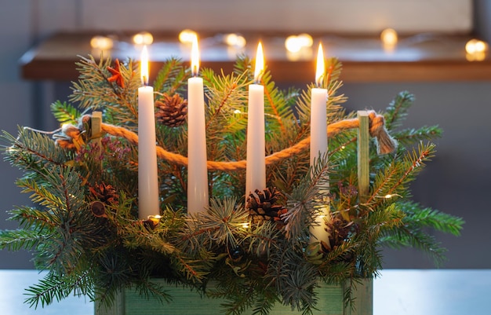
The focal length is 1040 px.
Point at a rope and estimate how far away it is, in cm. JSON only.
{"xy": [278, 155], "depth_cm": 139.3}
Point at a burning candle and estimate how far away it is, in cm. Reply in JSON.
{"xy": [319, 141], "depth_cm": 130.0}
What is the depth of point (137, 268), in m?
1.29
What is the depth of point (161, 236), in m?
1.28
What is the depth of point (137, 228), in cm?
126.6
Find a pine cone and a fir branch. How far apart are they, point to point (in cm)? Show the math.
Pine cone: pixel (265, 206), depth ≈ 127.4 cm
Fir branch: pixel (57, 289), depth ≈ 125.7 cm
Offset in the image plane ≈ 27.1 cm
Depth offset = 127.4 - 125.7 = 1.7 cm
Total distance = sqrt(offset in the image plane^2 + depth offset^2) = sqrt(27.1^2 + 1.7^2) = 27.2 cm
